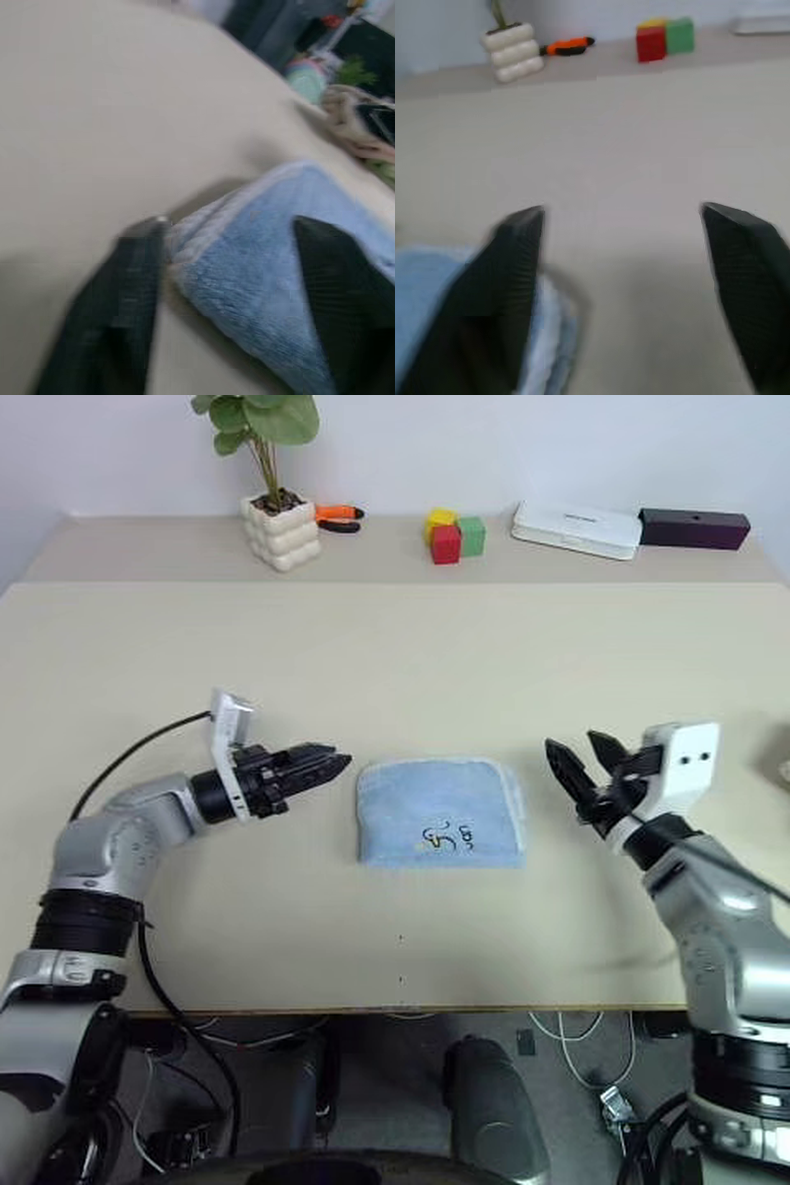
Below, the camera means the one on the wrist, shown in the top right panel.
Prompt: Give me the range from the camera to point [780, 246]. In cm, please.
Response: The range from the camera to point [780, 246] is 7.0 cm.

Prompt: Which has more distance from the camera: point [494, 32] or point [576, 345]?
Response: Ranking point [576, 345] and point [494, 32] by depth, the farther comes out as point [494, 32].

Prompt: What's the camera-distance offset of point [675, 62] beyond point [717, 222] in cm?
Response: The depth of point [675, 62] exceeds that of point [717, 222] by 36.4 cm.

